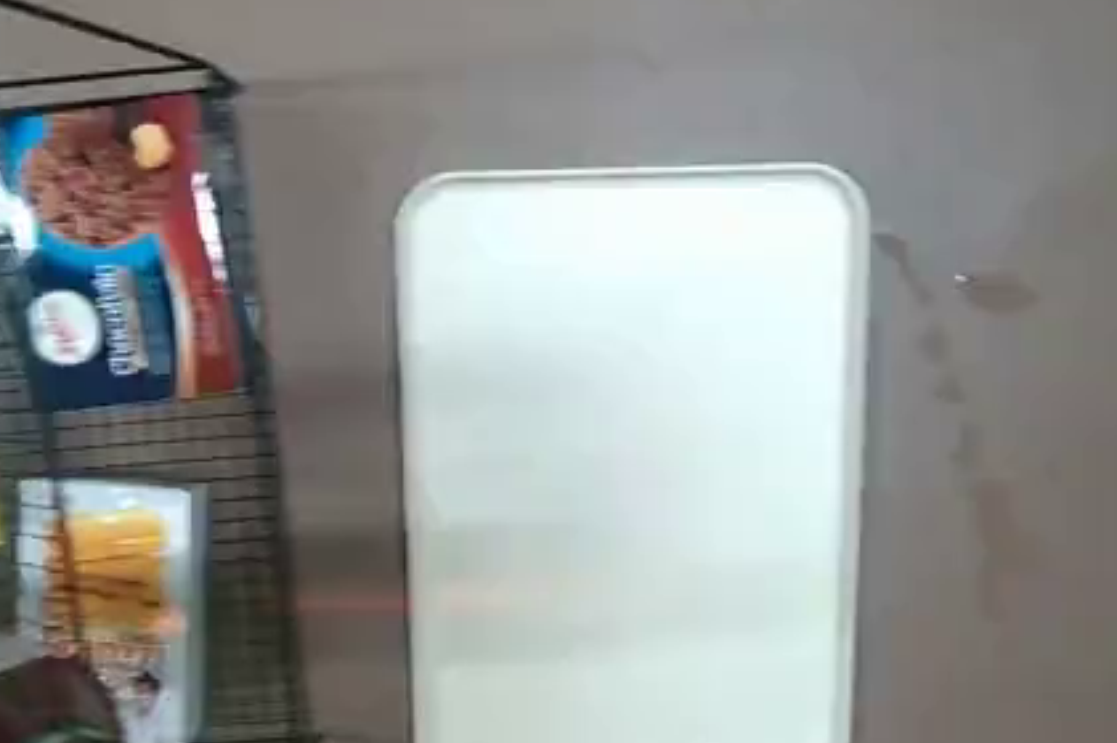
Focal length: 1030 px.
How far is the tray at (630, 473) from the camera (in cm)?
61.7
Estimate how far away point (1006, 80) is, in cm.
57.7
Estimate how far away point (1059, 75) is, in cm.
57.6
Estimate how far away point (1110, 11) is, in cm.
57.0
